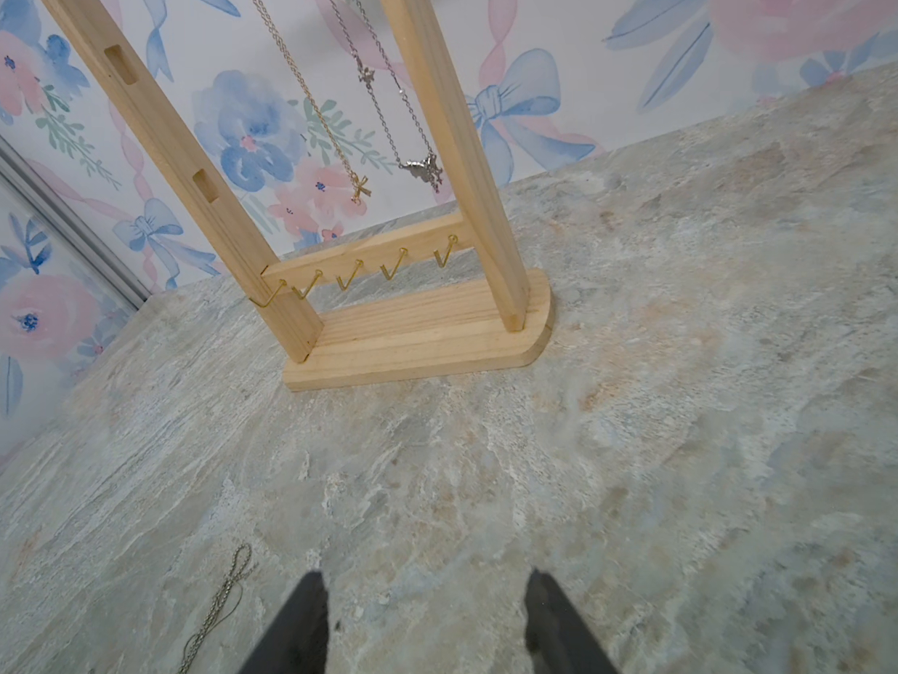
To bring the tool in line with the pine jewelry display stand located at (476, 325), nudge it right.
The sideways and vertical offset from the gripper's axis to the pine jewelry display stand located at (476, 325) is 3.0 centimetres to the right and 8.7 centimetres down.
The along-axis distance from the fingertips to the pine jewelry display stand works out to 27.6 centimetres.
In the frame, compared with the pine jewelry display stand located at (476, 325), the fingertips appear lower.
